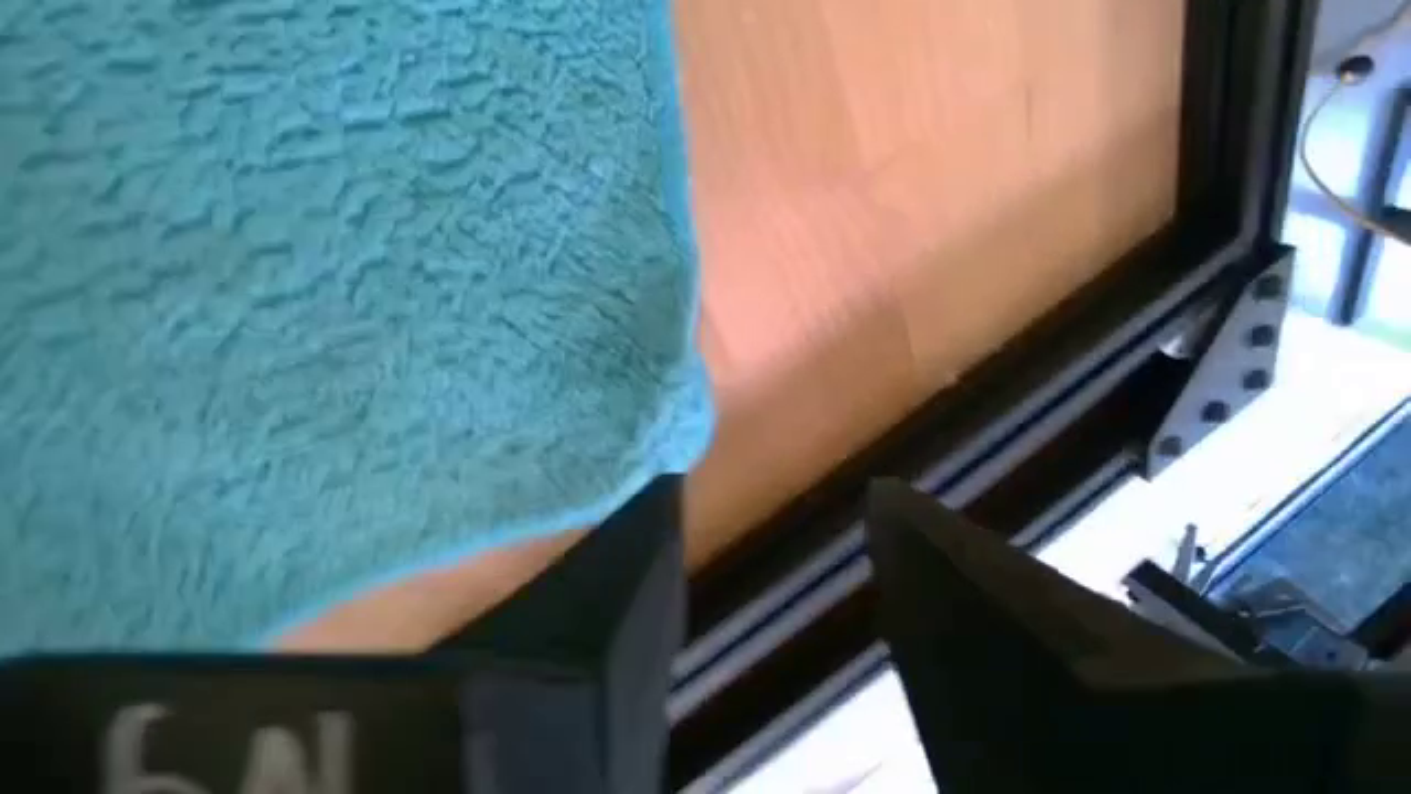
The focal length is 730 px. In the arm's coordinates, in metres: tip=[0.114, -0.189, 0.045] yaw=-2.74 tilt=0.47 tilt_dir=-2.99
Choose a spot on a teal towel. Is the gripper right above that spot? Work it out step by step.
Teal towel: at (356, 378)
Going straight down, the gripper lands at: (644, 382)
Offset right in the image ≈ -0.053 m
Offset up in the image ≈ 0.011 m
Image right, in the arm's axes = (cos(yaw), sin(yaw)) = (cos(-2.74), sin(-2.74)) = (-0.920, -0.391)
Image up, in the arm's axes = (-sin(yaw), cos(yaw)) = (0.391, -0.920)
Move = offset right * image right + offset up * image up = -0.053 * (-0.920, -0.391) + 0.011 * (0.391, -0.920) = (0.053, 0.011) m
New position = tip + move = (0.114, -0.189) + (0.053, 0.011) = (0.167, -0.178) m
Length of the move = sqrt(0.053^2 + 0.011^2) = 0.054 m
Lined up (within 0.02 m)? 0.054 >= 0.02, so no
